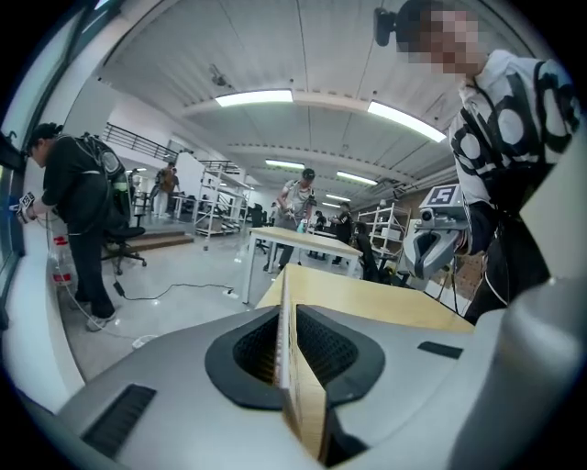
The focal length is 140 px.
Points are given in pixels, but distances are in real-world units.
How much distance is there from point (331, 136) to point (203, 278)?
3.42 m

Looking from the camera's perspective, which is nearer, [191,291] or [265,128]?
[191,291]

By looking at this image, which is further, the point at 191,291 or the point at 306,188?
the point at 306,188

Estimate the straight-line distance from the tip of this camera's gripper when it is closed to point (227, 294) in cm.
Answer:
151.9

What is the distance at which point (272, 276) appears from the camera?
2098 millimetres

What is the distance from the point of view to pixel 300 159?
12.532 ft

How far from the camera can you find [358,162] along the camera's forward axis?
3.19 m

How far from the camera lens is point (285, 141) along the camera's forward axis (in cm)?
304.0

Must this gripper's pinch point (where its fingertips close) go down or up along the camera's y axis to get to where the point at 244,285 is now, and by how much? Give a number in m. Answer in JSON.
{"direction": "down", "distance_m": 0.384}

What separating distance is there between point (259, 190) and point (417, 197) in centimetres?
562.4

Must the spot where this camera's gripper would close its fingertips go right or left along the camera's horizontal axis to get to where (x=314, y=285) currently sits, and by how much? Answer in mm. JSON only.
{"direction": "right", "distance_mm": 57}

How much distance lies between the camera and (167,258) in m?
1.68

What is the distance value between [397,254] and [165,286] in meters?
4.63

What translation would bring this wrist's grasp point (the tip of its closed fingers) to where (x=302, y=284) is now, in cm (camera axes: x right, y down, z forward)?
(2.2, 7.0, 26.9)

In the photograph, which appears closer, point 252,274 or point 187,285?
point 187,285

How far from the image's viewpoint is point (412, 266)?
0.530ft

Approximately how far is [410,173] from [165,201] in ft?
22.26

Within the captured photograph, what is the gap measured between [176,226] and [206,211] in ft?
3.14

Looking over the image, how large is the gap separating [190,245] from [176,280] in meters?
1.46

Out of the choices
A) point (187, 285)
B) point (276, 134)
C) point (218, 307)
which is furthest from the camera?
point (276, 134)

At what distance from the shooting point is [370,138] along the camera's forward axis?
2.16 meters

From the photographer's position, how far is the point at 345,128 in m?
2.12

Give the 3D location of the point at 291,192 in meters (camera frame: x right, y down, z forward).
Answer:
(-0.003, -0.718, 2.010)

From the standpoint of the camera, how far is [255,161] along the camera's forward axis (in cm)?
436.6

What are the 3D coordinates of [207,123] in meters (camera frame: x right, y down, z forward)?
(-1.956, -2.738, 2.381)

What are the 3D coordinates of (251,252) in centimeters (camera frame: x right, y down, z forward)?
(-35.0, 11.3, 119.8)

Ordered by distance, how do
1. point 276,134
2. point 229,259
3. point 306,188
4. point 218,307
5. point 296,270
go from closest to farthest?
1. point 296,270
2. point 218,307
3. point 306,188
4. point 229,259
5. point 276,134
